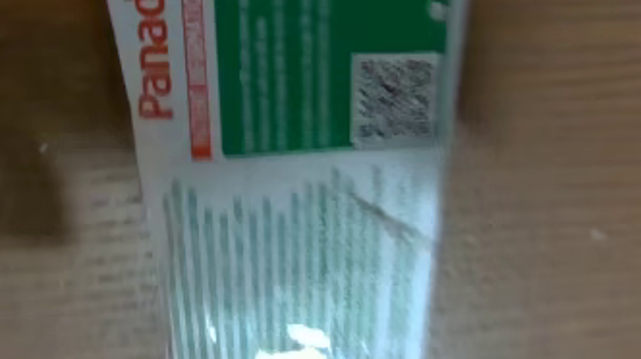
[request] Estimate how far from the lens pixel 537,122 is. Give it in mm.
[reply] Approximately 130 mm.
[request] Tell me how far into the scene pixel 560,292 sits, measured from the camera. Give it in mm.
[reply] It's 146 mm away.
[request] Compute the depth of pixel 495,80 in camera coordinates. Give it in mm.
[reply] About 125 mm from the camera.
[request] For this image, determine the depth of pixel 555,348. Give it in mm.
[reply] 151 mm.
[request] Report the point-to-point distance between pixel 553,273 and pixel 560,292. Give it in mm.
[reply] Around 6 mm, point to point.
